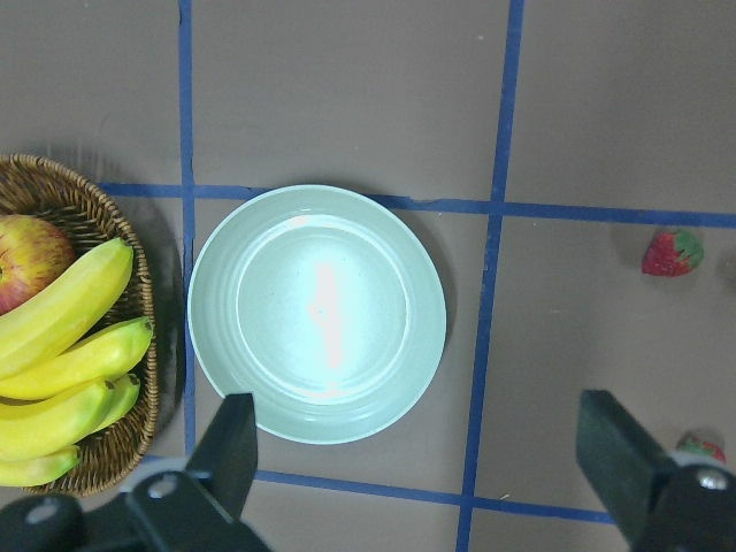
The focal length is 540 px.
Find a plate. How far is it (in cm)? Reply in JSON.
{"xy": [315, 304], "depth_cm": 41.5}
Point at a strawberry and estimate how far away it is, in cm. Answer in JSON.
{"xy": [673, 253], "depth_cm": 35.2}
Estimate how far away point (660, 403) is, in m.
0.400
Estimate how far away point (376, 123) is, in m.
0.391
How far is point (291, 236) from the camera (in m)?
0.405
